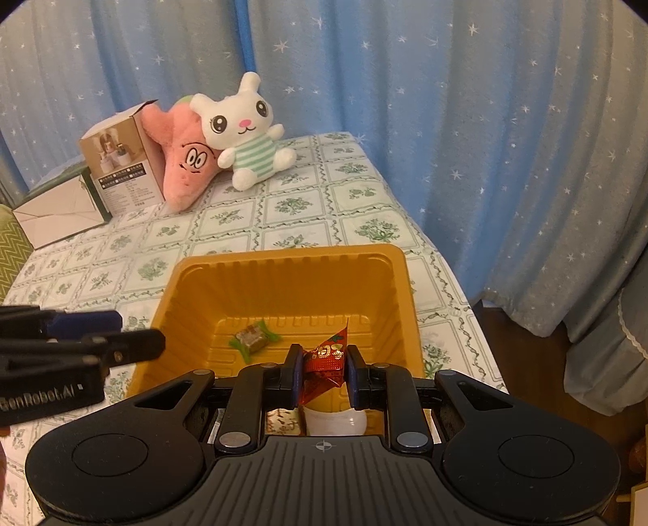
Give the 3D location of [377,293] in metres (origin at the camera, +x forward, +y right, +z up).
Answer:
(0.271, 0.050, -0.012)

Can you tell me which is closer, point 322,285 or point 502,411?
point 502,411

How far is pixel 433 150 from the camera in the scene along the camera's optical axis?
68.1 centimetres

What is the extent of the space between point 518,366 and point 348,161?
1001 millimetres

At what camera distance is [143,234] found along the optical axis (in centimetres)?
44.2

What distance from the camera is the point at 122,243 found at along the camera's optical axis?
1.430ft

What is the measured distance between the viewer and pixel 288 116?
1.978 ft

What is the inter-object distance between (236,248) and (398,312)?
9.48 inches

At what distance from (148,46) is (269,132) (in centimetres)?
49.6

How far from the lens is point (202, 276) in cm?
28.3

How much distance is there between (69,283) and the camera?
0.385 meters

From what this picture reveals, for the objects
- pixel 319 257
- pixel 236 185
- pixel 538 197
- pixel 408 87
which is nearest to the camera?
pixel 319 257

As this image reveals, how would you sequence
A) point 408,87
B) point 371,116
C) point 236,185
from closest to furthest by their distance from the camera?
point 236,185 < point 408,87 < point 371,116

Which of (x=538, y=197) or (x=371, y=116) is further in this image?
(x=538, y=197)

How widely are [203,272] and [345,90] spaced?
0.546 m

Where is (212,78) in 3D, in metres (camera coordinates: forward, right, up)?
(0.519, -0.237, 0.437)

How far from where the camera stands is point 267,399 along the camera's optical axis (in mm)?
89

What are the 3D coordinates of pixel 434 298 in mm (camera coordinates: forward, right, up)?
(298, 115, -19)

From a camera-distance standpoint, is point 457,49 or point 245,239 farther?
point 457,49

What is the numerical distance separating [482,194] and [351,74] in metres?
0.447

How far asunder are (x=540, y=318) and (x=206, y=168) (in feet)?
3.952

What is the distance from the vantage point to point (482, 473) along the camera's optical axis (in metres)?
0.043

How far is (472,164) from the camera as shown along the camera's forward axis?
651 mm
